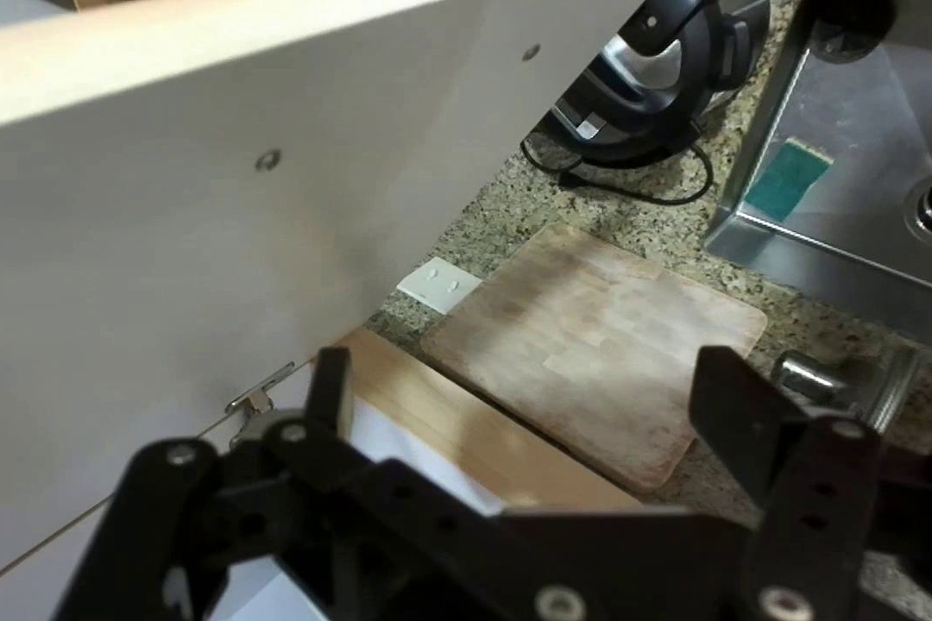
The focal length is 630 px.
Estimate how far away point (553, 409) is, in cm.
83.8
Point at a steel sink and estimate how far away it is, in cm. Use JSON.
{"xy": [861, 113], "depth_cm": 87.5}
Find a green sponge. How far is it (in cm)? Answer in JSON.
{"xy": [788, 180], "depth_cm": 97.5}
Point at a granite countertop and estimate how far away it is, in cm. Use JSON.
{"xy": [684, 237], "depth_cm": 97.8}
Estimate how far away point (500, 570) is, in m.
0.074
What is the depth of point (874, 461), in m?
0.108
